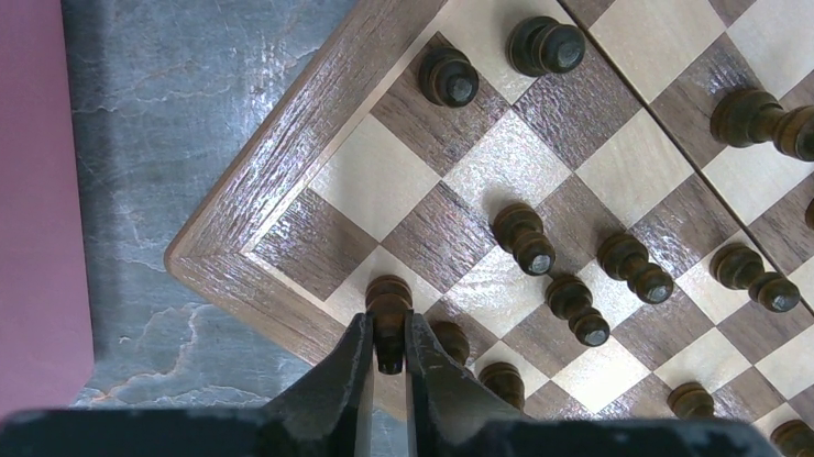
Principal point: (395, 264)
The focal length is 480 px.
What move, in cm along the camera axes (x right, y forward, z up), would bring the gripper's fingertips exactly to the dark pawn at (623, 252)?
[7.7, 0.8, 2.3]
